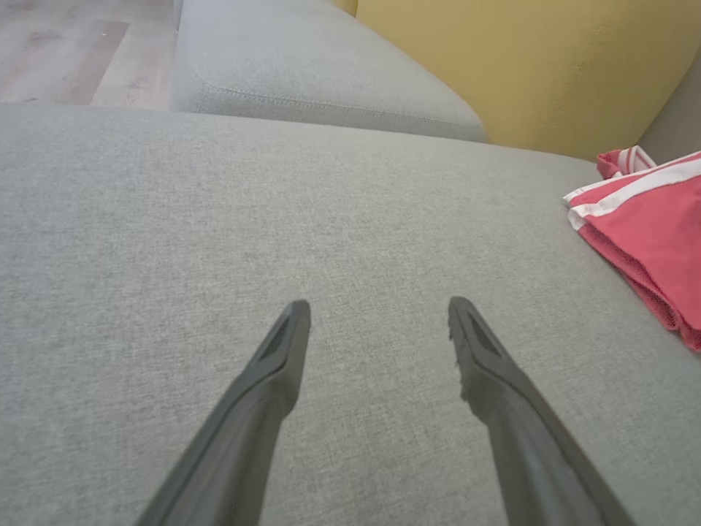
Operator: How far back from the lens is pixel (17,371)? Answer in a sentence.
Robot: In camera coordinates, pixel (17,371) has a depth of 0.13 m.
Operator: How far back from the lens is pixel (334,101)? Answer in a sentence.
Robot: In camera coordinates, pixel (334,101) has a depth of 0.58 m.
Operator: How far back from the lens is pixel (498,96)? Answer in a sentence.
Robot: In camera coordinates, pixel (498,96) has a depth of 0.74 m.
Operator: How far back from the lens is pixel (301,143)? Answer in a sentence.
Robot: In camera coordinates, pixel (301,143) has a depth of 0.32 m.
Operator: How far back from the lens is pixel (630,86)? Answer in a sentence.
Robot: In camera coordinates, pixel (630,86) has a depth of 0.63 m.
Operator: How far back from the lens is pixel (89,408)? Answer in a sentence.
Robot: In camera coordinates, pixel (89,408) has a depth of 0.13 m.
